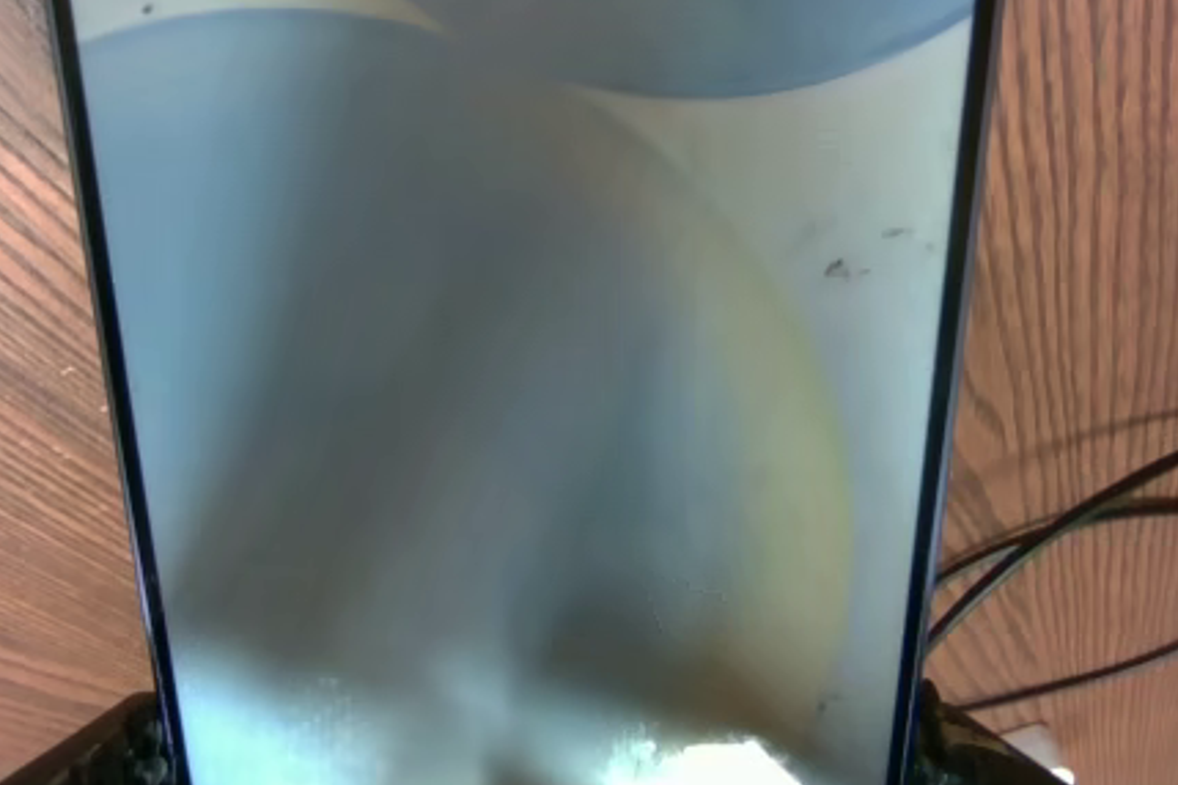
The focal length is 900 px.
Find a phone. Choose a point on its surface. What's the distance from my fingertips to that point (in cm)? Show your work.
Where the fingertips would meet: at (545, 742), depth ≈ 9.5 cm
Phone: at (525, 182), depth ≈ 6.9 cm
Ahead = object depth - fingertip depth = 6.9 - 9.5 = -2.6 cm
Right of the fingertips ≈ -0.1 cm
Down from the fingertips ≈ -5.3 cm
Straight-line distance = sqrt(ahead^2 + right^2 + down^2) = sqrt((-2.6)^2 + (-0.1)^2 + (-5.3)^2) = 5.9 cm
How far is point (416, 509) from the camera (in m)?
0.077
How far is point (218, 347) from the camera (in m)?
0.072
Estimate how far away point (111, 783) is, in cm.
7.7
